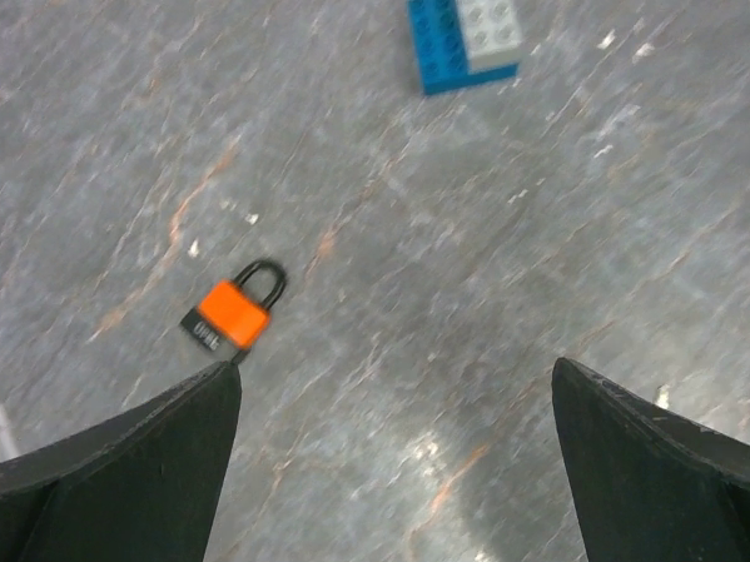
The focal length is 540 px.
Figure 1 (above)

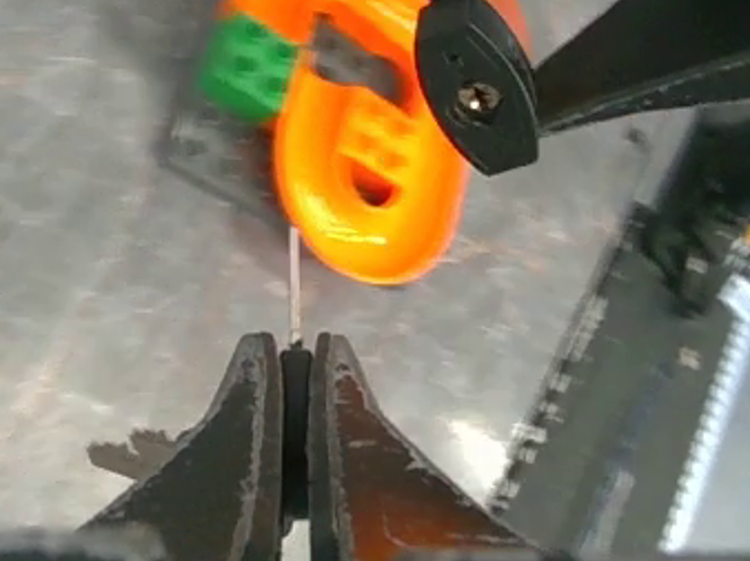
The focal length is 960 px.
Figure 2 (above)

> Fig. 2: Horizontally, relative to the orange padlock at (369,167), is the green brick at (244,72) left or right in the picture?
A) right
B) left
B
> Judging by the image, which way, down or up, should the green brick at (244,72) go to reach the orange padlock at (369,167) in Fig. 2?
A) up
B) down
B
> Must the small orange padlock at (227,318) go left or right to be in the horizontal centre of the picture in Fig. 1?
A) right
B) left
A
